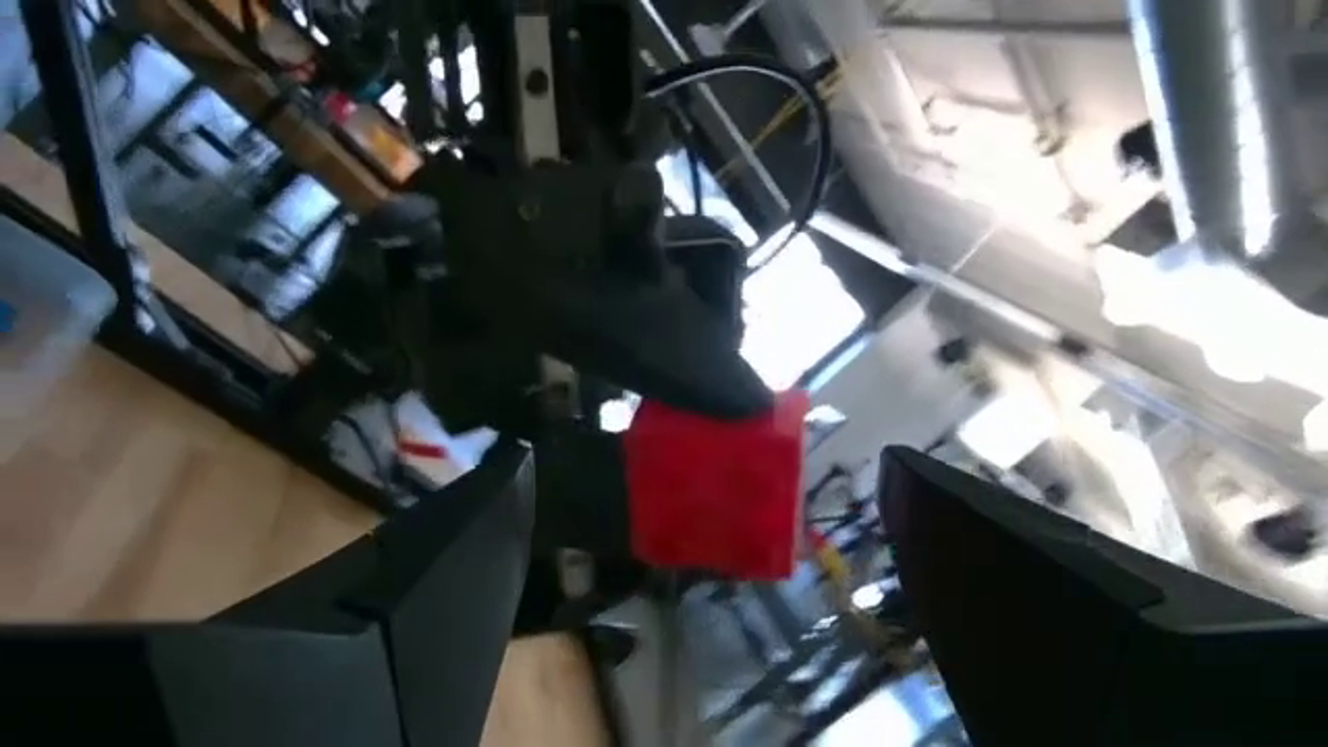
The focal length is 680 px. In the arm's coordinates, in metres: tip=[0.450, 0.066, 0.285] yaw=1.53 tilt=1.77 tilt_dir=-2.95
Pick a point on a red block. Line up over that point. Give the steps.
Red block: at (712, 467)
Where the gripper would land: below the picture
Offset right in the picture: about -0.001 m
Offset up in the picture: about 0.017 m
Picture right, in the arm's axes = (cos(yaw), sin(yaw)) = (cos(1.53), sin(1.53)) = (0.041, 0.999)
Picture up, in the arm's axes = (-sin(yaw), cos(yaw)) = (-0.999, 0.041)
Move = offset right * picture right + offset up * picture up = -0.001 * (0.041, 0.999) + 0.017 * (-0.999, 0.041) = (-0.017, 0.000) m
Goal = tip + move = (0.450, 0.066) + (-0.017, 0.000) = (0.433, 0.066) m
Length of the move = sqrt((-0.017)^2 + 0.000^2) = 0.017 m
Lined up before the move (within 0.02 m)? 0.017 < 0.02, so yes
